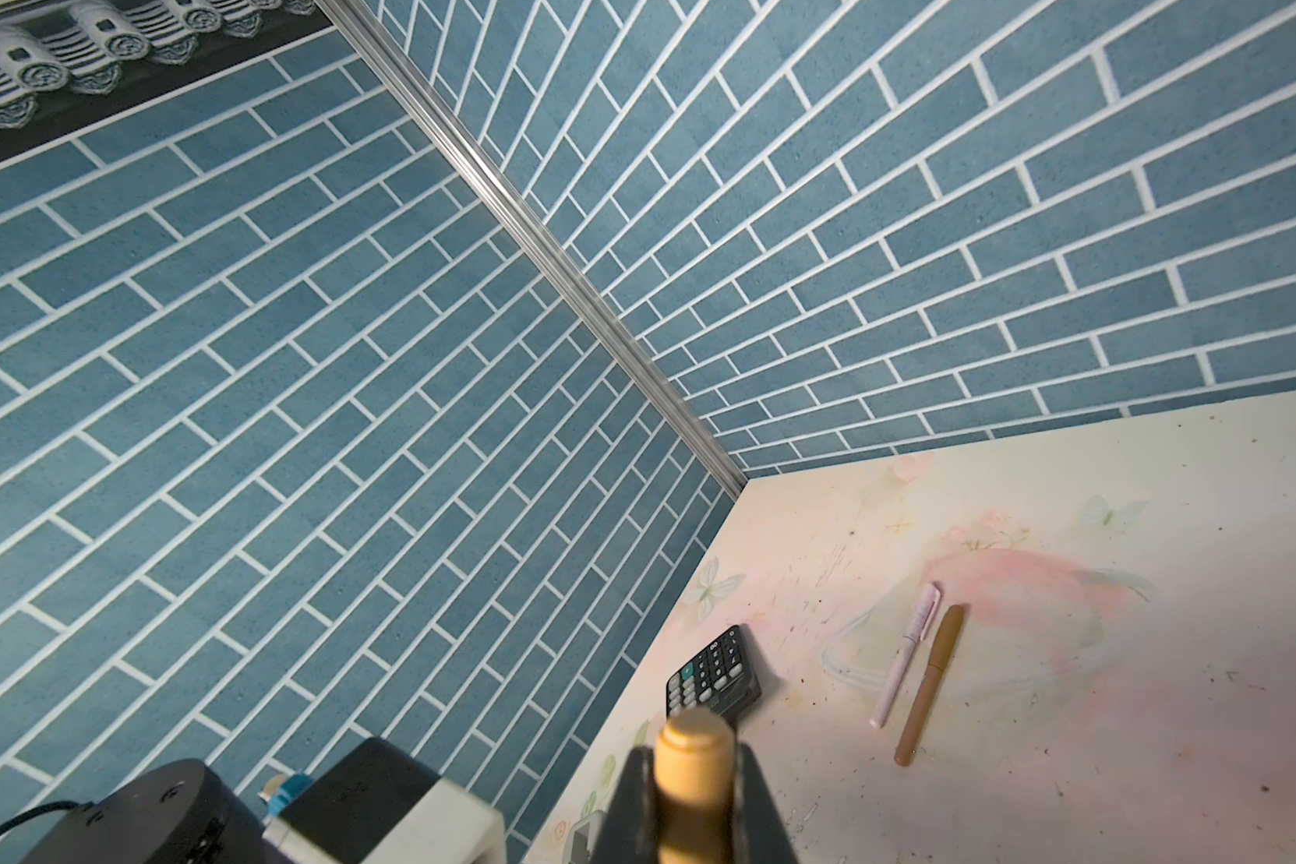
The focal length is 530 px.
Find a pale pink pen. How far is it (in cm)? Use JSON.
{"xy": [929, 600], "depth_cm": 49.8}
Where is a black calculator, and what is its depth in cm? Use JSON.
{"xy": [715, 681], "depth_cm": 59.4}
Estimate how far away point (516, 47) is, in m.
0.59
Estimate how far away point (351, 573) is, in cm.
61.7
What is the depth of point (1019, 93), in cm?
38.7
